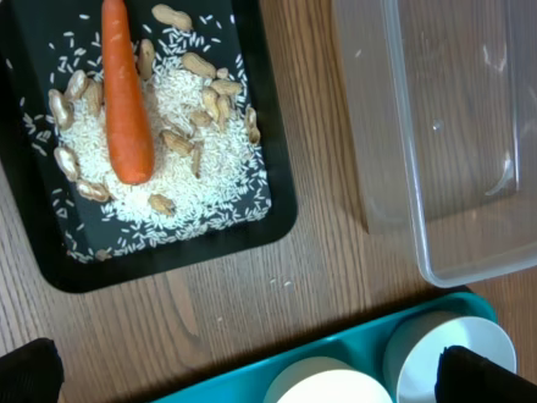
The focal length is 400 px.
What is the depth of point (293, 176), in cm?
33.2
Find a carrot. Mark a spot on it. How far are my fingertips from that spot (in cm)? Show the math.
Where the fingertips would meet: at (246, 360), depth ≈ 9.5 cm
Carrot: at (131, 142), depth ≈ 26.8 cm
Forward = object depth - fingertip depth = 26.8 - 9.5 = 17.3 cm
Right of the fingertips ≈ -8.0 cm
Down from the fingertips ≈ -8.7 cm
Total distance = sqrt(forward^2 + right^2 + down^2) = sqrt(17.3^2 + (-8.0)^2 + (-8.7)^2) = 21.0 cm
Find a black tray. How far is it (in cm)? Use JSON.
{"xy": [73, 276], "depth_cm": 29.6}
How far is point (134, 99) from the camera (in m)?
0.27
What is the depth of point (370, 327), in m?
0.37
